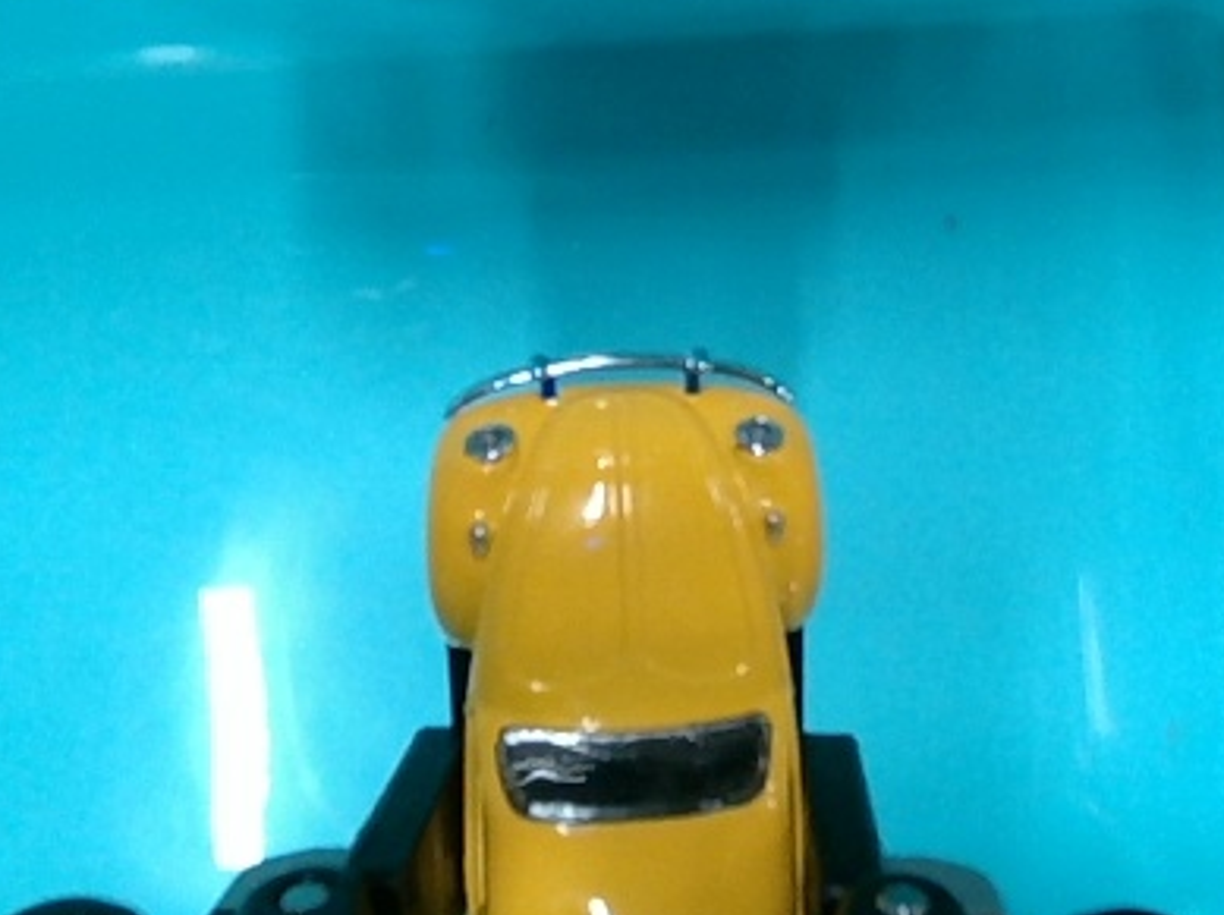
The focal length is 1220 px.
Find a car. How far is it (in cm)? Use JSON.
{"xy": [627, 520], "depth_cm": 14.2}
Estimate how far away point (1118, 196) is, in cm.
26.7
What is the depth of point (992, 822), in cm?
28.0
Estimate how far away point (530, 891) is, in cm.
13.3
